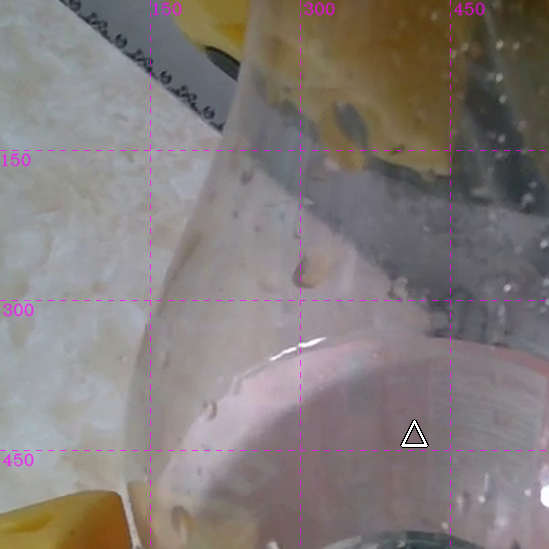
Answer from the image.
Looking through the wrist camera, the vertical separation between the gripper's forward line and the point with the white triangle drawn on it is 0.03 m up.
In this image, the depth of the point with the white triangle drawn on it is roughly 0.07 m.
